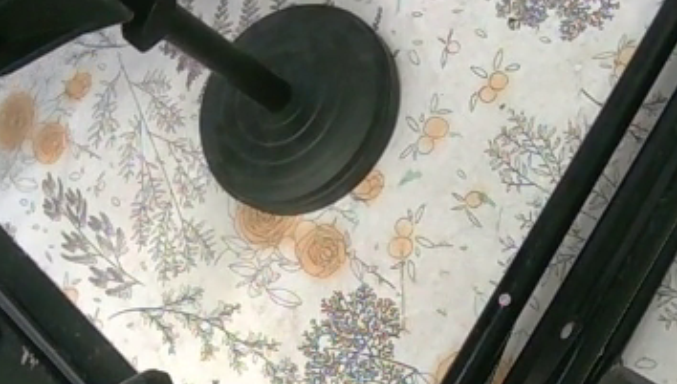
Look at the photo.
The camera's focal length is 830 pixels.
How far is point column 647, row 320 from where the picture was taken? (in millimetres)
331
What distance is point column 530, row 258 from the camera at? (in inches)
12.2
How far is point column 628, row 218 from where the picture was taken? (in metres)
0.287
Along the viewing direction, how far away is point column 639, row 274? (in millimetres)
283
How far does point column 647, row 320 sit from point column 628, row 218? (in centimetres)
6.6
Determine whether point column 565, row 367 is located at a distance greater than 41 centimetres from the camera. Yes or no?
No
